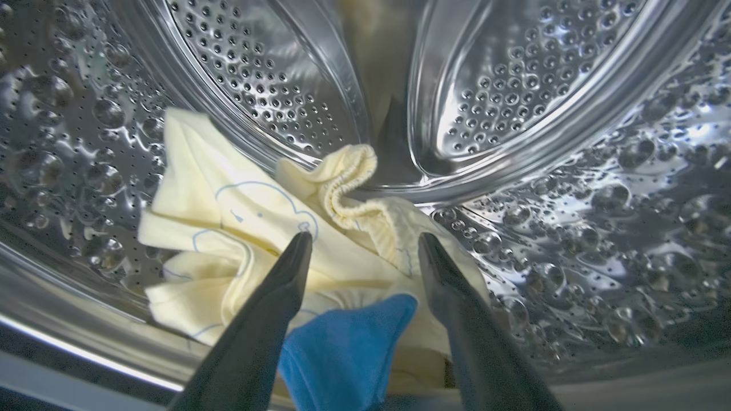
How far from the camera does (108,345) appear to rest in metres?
0.126

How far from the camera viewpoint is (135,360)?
0.422 ft

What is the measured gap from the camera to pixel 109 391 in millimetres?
115

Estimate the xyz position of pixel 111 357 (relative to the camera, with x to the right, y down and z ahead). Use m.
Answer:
(-0.118, 0.074, 0.123)

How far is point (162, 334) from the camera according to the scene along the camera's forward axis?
14.3 cm

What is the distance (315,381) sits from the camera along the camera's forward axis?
0.449 feet

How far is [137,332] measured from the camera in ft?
0.453

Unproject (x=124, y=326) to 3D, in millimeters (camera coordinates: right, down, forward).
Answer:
(-122, 65, 136)

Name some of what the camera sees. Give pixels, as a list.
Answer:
- clothes [228,212]

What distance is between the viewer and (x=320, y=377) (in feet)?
0.454

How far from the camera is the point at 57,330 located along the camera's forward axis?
4.45 inches
